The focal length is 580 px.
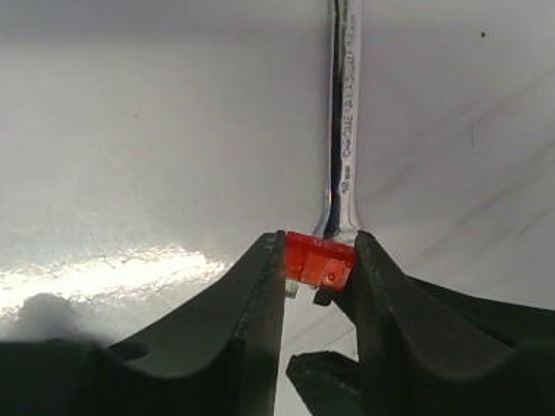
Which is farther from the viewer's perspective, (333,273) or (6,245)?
(6,245)

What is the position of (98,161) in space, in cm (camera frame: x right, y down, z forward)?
(-6.1, -1.6, 20.0)

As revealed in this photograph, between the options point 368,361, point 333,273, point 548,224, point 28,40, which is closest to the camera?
point 368,361

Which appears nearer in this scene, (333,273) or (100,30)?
(333,273)

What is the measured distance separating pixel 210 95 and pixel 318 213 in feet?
0.242

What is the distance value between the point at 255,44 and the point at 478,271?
190mm

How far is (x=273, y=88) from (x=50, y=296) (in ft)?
0.362

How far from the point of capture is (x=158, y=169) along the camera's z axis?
21.1cm

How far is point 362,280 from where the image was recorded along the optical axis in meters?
0.127

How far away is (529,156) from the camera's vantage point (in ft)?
0.989

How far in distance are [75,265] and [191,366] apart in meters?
0.156

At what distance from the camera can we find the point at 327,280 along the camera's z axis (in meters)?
0.156

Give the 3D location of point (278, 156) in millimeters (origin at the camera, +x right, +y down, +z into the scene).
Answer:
(1, -21, 231)

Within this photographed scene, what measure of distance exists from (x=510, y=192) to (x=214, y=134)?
0.581 ft

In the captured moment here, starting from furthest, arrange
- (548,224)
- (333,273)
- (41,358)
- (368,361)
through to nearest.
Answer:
1. (548,224)
2. (333,273)
3. (368,361)
4. (41,358)

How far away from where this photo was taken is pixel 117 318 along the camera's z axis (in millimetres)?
227

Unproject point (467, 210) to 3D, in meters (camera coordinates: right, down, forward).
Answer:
(0.100, 0.001, 0.295)

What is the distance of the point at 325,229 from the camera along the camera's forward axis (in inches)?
9.96

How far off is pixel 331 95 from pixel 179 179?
0.227 feet

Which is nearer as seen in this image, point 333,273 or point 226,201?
point 333,273

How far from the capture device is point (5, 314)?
0.207m

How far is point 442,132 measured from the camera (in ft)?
0.875

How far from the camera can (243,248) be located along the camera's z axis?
240 mm
